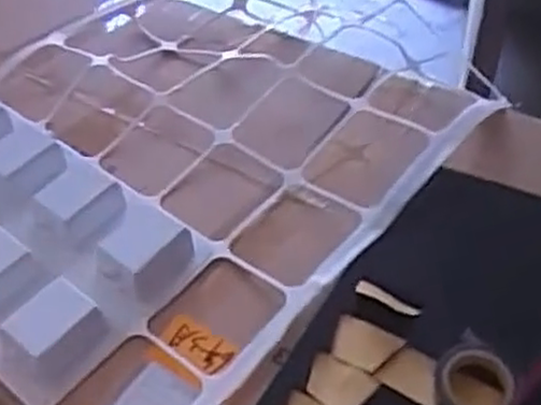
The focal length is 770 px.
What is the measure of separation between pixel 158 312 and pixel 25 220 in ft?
0.39

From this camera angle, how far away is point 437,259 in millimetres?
513

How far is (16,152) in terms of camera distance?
22.55 inches

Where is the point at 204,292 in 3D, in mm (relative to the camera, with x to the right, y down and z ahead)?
(-44, 61, 519)

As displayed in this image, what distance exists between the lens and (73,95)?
63.4 centimetres

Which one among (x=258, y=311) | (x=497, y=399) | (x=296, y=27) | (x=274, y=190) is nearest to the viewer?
(x=497, y=399)

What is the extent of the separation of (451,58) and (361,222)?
51.50 inches

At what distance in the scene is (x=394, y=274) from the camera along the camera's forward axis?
20.15 inches

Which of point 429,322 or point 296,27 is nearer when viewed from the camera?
point 429,322

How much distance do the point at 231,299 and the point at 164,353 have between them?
0.191 feet

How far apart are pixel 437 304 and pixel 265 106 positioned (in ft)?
0.77

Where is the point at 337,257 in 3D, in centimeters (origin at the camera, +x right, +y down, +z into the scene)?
(4.4, 3.7, 52.7)

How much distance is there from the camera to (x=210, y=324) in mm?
500

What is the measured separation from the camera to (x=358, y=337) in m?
0.49

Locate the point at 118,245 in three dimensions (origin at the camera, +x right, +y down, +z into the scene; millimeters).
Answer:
(-102, 29, 512)

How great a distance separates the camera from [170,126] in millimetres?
610

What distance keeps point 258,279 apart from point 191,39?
0.27m

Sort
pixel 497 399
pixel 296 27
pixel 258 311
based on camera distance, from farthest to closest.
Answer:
pixel 296 27
pixel 258 311
pixel 497 399

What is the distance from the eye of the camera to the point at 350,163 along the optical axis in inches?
25.60

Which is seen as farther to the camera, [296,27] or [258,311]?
[296,27]

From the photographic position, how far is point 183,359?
0.49m

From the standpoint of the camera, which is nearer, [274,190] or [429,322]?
[429,322]

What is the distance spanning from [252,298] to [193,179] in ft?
0.41
